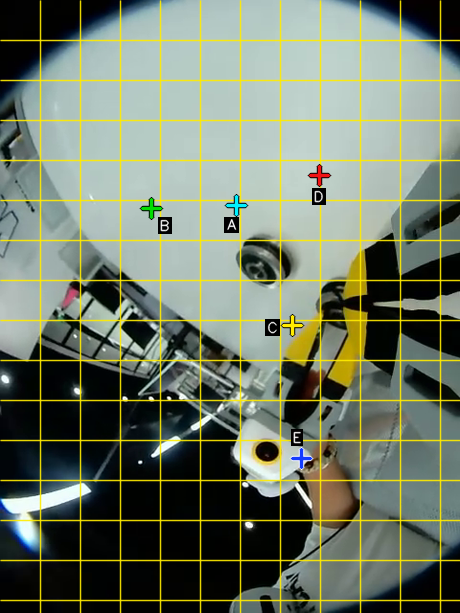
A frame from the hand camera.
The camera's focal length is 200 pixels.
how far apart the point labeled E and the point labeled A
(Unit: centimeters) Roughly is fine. 22 cm
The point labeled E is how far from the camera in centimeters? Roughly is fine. 14 cm
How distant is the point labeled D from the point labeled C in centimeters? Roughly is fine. 18 cm
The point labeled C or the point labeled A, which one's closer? the point labeled A
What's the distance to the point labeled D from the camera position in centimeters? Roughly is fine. 8 cm
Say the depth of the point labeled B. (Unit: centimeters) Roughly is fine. 21 cm
